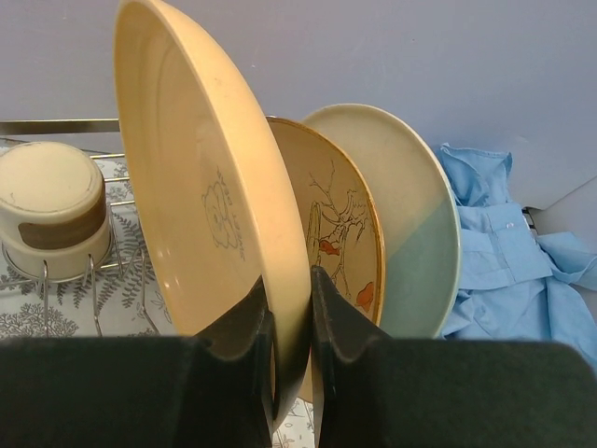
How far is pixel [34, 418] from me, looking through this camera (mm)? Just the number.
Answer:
30
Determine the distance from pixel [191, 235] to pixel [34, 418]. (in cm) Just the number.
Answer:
19.9
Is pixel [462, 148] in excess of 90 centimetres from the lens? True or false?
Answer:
false
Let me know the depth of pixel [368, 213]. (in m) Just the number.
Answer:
0.191
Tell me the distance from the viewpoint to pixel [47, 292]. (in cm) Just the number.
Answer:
30.3
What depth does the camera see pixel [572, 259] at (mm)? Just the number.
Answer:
497
